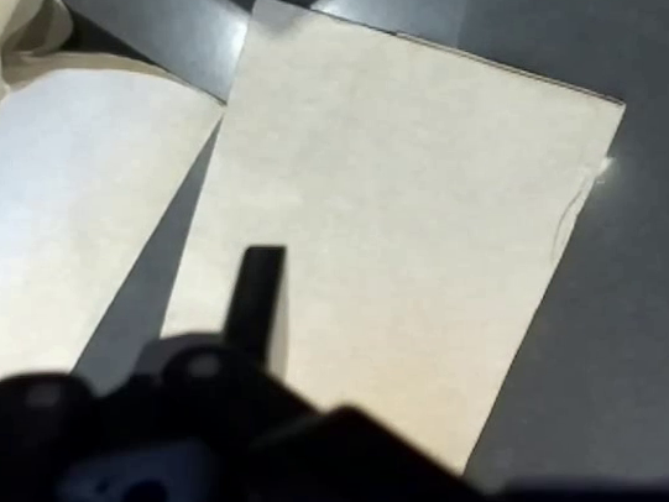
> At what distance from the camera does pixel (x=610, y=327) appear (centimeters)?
34.6 centimeters.
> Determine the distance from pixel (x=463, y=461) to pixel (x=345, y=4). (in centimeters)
About 19.0 centimeters apart.
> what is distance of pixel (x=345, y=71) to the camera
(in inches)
11.8 inches.
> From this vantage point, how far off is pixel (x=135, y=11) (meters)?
Its depth is about 0.291 meters.
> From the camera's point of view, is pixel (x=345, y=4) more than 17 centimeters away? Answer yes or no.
yes
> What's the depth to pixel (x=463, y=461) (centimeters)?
It's 37.2 centimeters away.
